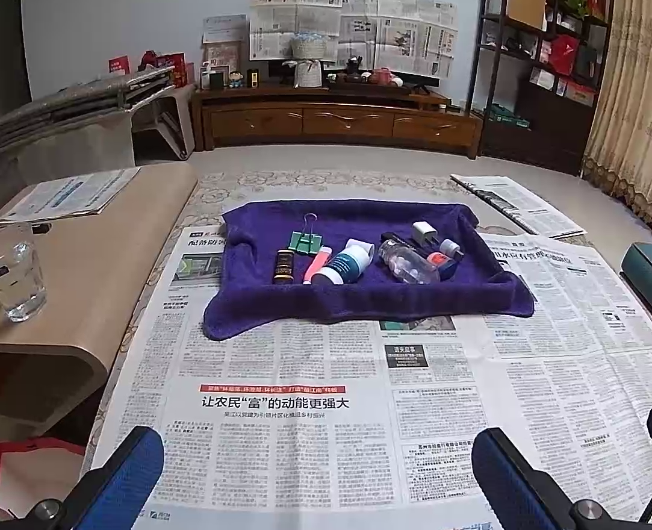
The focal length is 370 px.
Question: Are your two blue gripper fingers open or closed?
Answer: They are open, with a wide gap between them.

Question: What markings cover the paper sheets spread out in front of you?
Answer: Printed Chinese text

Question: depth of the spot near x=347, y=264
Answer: 16.6 in

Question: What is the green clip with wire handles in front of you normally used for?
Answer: Holding sheets of paper together

